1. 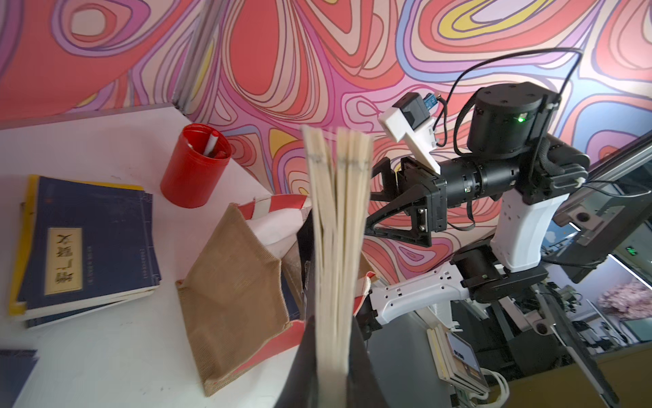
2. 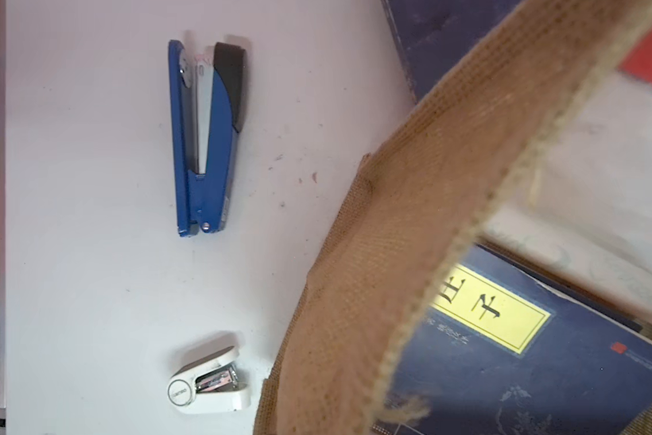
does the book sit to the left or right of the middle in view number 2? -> right
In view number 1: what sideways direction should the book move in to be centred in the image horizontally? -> right
